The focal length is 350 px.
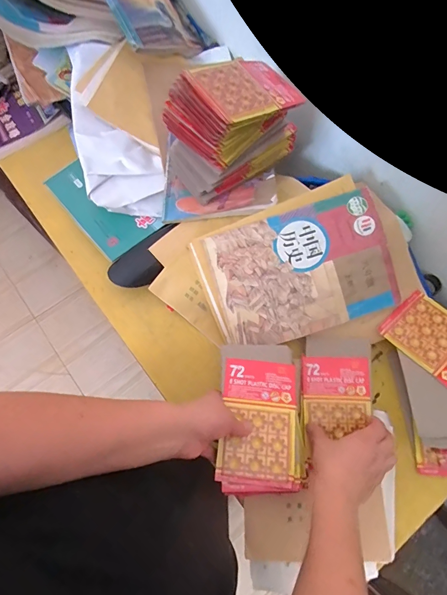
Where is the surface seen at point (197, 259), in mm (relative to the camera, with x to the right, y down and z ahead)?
(-41, -58, 546)

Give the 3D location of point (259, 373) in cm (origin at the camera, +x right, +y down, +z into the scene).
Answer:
(5.0, 10.4, 48.4)

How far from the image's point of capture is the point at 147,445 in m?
0.333

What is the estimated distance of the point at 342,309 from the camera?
0.515 meters

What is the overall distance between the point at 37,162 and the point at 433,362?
741 millimetres

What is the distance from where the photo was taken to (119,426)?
0.312 meters

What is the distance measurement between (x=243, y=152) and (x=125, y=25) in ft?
1.019

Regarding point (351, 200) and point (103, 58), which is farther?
point (103, 58)

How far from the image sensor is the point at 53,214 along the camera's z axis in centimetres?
63.2

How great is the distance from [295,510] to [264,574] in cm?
9.4

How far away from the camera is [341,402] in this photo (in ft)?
1.678

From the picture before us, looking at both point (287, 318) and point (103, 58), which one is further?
point (103, 58)

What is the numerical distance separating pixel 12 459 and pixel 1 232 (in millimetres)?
1470

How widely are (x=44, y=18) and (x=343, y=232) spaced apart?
23.40 inches

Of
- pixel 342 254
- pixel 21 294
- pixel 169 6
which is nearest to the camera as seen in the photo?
pixel 342 254

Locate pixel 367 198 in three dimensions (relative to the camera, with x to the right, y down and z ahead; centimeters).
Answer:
(21.1, -14.6, 51.8)

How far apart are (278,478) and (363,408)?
16.7 centimetres

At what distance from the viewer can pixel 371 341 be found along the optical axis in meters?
0.526

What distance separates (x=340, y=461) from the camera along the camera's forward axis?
0.400 m

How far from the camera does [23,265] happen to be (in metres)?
1.433

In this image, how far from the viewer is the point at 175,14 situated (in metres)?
0.660

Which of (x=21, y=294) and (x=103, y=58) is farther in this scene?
(x=21, y=294)

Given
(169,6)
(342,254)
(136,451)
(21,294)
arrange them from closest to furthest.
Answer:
(136,451)
(342,254)
(169,6)
(21,294)
